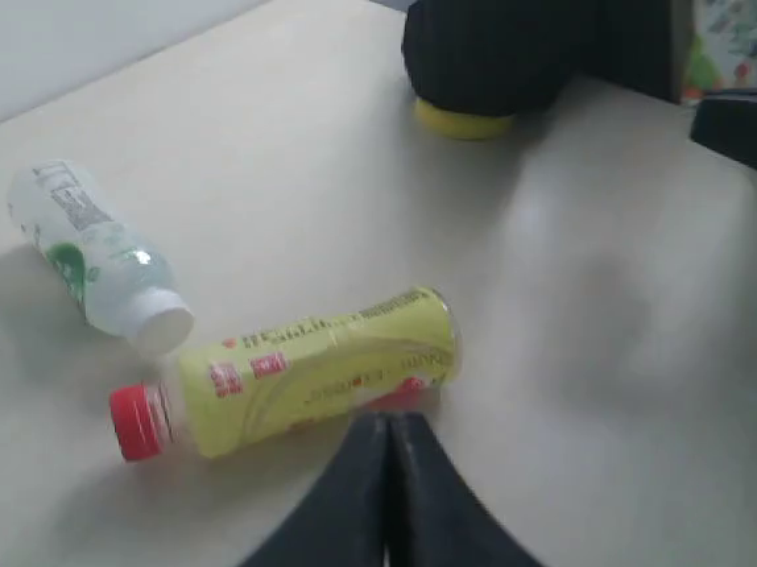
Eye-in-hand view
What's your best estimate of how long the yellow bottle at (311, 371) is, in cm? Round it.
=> 20 cm
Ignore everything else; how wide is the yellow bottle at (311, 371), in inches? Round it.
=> 2 in
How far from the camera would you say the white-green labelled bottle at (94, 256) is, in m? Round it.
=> 0.41 m
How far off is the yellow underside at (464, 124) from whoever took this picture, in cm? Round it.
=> 63 cm
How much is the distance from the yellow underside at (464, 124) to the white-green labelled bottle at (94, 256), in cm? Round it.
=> 36 cm
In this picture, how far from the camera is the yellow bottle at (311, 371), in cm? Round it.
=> 36 cm
